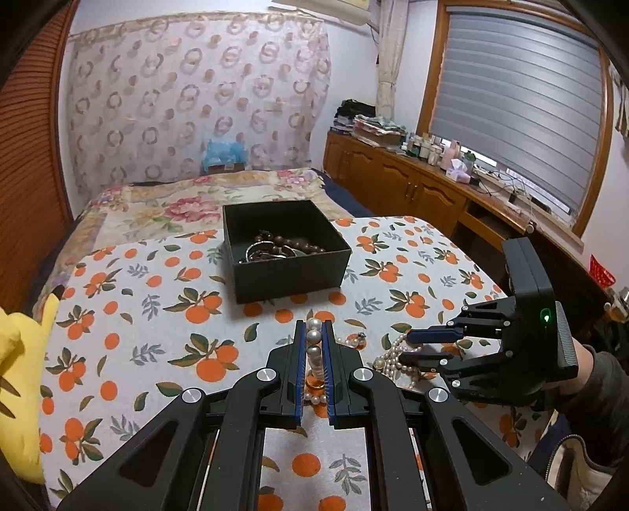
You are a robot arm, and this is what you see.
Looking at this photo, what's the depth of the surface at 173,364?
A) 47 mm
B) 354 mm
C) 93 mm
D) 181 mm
D
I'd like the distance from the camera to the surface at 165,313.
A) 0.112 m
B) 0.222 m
B
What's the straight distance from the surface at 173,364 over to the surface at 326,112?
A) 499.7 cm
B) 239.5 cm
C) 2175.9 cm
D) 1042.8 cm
B
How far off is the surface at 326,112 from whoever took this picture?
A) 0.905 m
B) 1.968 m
B
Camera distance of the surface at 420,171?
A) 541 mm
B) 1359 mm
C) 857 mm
B
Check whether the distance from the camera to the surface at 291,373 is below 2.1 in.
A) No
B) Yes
A
